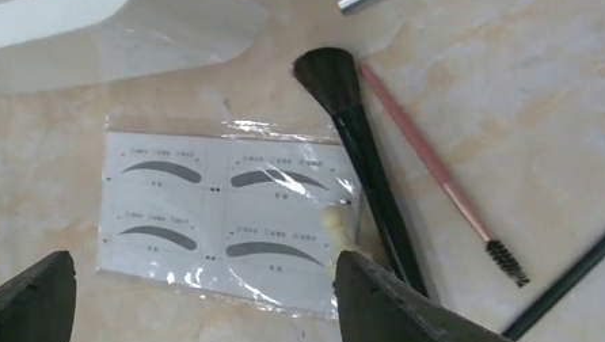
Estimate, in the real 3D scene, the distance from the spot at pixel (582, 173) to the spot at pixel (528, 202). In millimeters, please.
23 mm
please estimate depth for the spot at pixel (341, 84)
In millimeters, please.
274 mm
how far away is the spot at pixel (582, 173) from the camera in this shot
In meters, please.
0.251 m
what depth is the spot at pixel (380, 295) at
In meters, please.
0.115 m
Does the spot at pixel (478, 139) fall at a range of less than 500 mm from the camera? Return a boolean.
True
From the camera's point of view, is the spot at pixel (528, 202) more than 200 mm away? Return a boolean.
True
